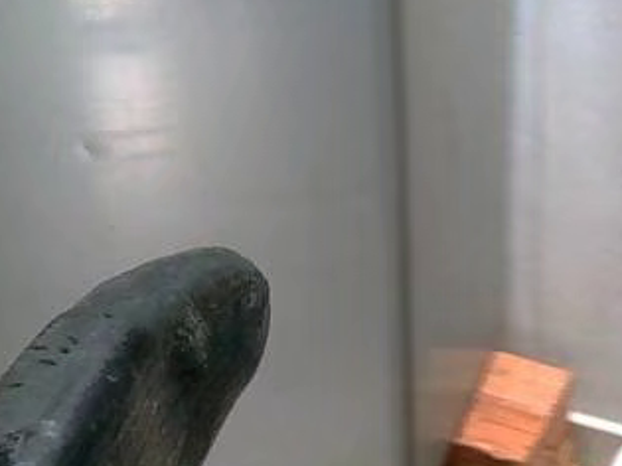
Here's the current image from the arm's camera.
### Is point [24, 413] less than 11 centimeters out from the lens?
Yep.

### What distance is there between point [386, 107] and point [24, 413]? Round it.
Around 49 centimeters.

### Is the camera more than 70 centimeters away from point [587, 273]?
Yep.

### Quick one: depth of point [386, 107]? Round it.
Around 54 centimeters.

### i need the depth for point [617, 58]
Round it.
Around 84 centimeters.

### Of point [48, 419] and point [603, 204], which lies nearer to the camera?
Point [48, 419].

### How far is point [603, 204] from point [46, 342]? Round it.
Around 92 centimeters.

